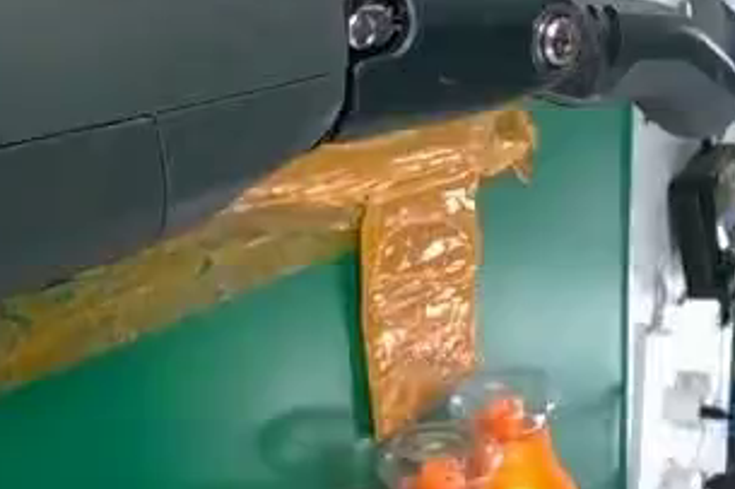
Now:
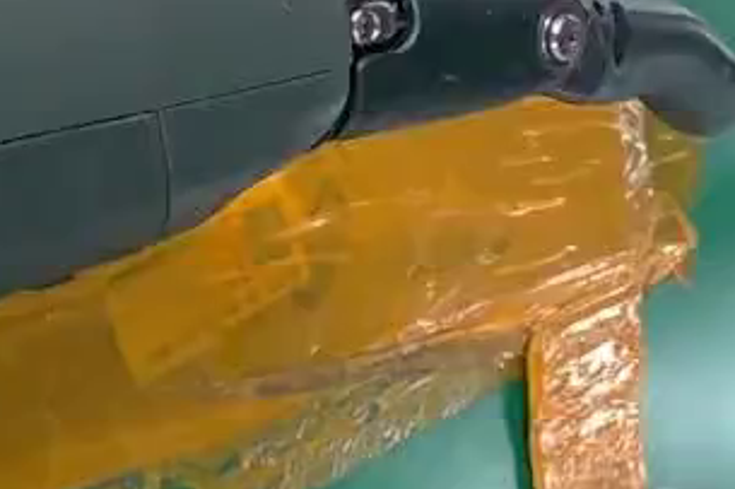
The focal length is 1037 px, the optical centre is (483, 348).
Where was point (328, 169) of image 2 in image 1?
hidden
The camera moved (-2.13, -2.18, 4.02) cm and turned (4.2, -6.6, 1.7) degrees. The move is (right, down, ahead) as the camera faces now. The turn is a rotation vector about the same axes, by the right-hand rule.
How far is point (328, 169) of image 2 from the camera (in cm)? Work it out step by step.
Same point in image 1: hidden, so can't triangulate
Depth by eye ≈ 32.3 cm
